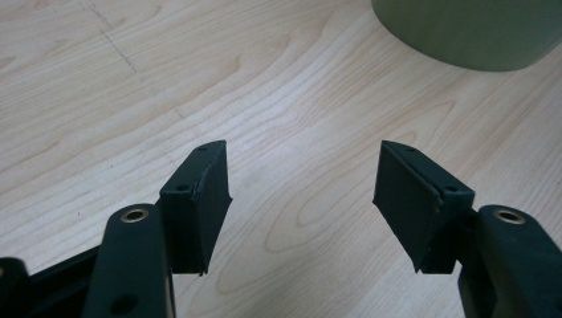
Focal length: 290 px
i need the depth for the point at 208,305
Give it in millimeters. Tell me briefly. I'd say 132mm.
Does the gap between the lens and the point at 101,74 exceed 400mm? no
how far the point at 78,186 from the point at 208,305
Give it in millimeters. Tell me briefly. ~98mm
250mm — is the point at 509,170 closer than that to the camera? yes
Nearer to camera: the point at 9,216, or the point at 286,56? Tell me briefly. The closer one is the point at 9,216.
